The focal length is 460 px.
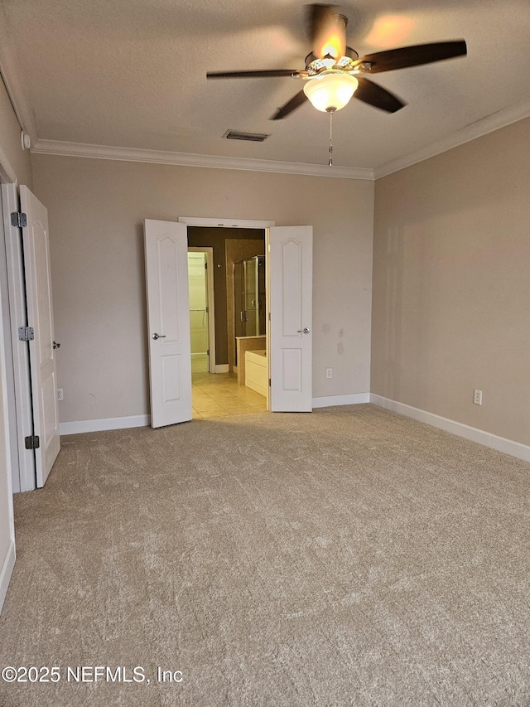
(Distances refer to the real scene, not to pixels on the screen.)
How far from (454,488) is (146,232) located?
337 centimetres

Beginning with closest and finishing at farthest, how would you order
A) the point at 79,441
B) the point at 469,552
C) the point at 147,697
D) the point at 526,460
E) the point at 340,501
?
the point at 147,697 → the point at 469,552 → the point at 340,501 → the point at 526,460 → the point at 79,441

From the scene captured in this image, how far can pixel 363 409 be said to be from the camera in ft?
17.4

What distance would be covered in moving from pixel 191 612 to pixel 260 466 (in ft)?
5.48

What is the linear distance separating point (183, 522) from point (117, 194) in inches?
127

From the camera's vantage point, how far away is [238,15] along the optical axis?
2283 millimetres

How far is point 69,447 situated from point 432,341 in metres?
3.54

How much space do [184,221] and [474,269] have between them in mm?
2800

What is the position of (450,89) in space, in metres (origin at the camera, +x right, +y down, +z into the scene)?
(1.26, -1.81, 3.15)

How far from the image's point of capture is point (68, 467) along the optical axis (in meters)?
3.56

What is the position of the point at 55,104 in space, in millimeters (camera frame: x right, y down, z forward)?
(-1510, -1794, 3334)

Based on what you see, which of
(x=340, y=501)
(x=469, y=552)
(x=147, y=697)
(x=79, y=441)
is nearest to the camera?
(x=147, y=697)

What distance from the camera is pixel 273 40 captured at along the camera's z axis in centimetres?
251

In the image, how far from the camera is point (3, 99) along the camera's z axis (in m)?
2.80

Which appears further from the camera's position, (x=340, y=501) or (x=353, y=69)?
(x=340, y=501)

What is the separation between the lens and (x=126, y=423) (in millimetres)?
4672

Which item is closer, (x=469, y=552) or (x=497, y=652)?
(x=497, y=652)

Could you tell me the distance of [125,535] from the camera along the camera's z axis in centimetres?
253

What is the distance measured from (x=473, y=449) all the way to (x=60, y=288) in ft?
13.0

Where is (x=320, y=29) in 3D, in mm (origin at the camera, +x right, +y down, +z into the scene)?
(277, -1604, 2287)

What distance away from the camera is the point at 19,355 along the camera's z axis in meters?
3.04

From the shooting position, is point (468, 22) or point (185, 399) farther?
point (185, 399)

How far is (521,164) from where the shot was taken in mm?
3539
